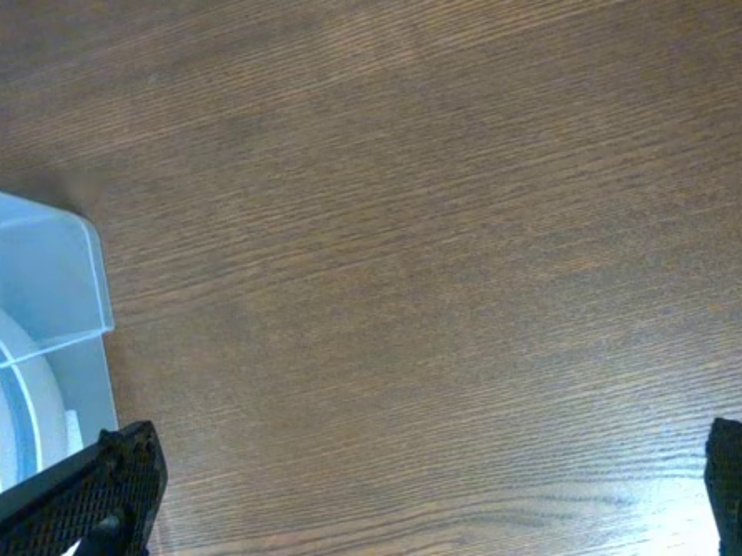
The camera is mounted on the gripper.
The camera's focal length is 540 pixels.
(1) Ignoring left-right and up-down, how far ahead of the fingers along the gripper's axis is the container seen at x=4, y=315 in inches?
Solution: 7.3
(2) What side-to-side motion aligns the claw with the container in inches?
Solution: 9.3 to the left
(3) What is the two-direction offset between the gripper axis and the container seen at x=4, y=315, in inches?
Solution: 9.3 to the left, then 3.3 down
